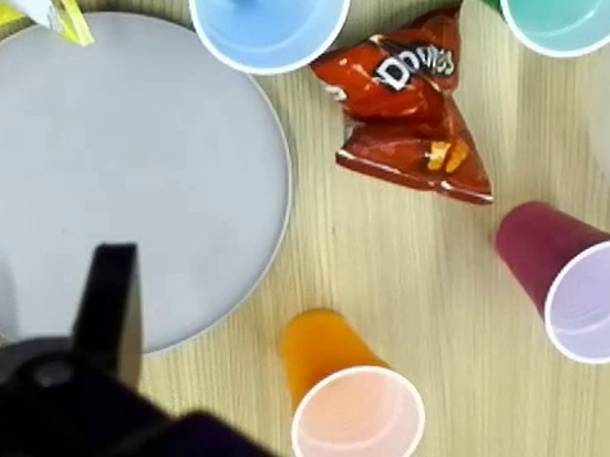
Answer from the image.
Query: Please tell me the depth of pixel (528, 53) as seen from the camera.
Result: Pixel (528, 53) has a depth from the camera of 70.1 centimeters.
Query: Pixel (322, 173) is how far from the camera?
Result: Pixel (322, 173) sits 70.3 centimeters from the camera.
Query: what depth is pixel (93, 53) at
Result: Pixel (93, 53) sits 62.5 centimeters from the camera.
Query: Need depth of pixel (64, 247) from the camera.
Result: The camera is separated from pixel (64, 247) by 67.4 centimeters.
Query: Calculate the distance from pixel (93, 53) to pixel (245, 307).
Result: In the real scene, pixel (93, 53) and pixel (245, 307) are separated by 23.1 centimeters, point to point.
